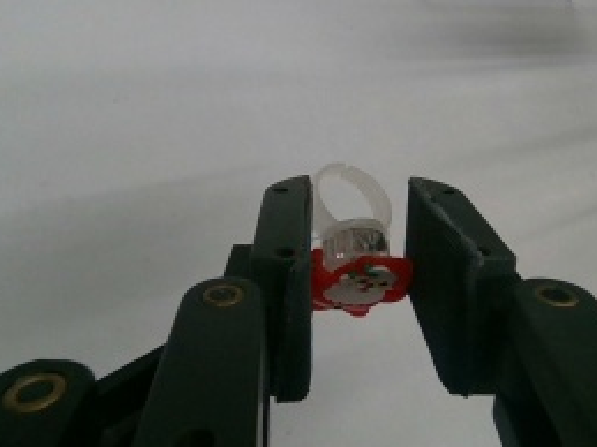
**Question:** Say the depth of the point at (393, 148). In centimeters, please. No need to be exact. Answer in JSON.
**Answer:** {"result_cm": 22}

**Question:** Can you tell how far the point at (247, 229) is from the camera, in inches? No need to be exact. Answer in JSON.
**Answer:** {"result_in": 7}

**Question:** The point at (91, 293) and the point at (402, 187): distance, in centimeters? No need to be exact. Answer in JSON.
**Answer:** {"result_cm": 13}

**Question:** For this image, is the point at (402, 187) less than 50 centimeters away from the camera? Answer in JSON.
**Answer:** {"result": true}

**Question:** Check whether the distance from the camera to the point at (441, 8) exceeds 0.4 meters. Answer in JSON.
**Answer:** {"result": false}

